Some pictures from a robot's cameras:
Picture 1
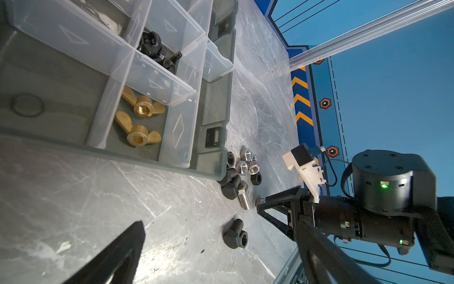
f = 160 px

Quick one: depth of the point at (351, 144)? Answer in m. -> 0.629
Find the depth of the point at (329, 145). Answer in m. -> 0.672
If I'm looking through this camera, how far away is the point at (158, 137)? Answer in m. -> 0.177
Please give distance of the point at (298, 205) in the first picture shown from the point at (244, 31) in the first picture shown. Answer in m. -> 0.390
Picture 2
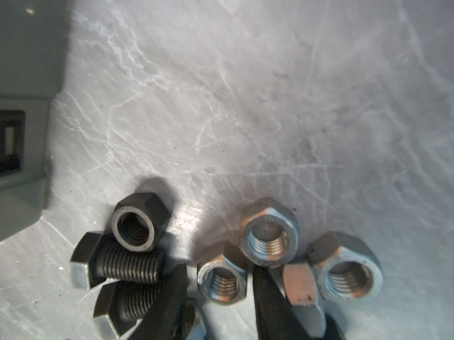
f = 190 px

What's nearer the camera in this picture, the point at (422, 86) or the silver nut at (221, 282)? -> point at (422, 86)
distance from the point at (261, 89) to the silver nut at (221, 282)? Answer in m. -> 0.086
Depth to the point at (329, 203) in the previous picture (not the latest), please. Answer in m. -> 0.257
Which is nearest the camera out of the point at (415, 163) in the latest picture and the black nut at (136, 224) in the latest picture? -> point at (415, 163) in the latest picture
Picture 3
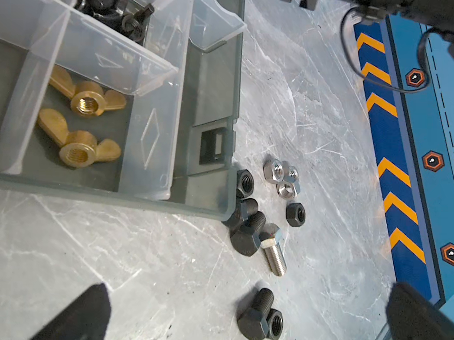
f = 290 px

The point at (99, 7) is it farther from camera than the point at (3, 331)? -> yes
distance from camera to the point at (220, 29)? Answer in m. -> 0.240
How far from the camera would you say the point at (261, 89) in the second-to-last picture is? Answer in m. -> 0.077
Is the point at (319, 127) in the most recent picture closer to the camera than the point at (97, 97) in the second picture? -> no
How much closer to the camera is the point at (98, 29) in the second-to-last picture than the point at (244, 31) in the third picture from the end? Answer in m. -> 0.323
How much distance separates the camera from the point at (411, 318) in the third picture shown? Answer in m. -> 0.090
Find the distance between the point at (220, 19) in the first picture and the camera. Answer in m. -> 0.289
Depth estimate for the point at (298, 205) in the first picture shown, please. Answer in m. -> 0.259
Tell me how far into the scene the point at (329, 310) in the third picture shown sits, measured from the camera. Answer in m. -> 0.401
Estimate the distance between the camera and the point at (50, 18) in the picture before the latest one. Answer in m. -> 0.074
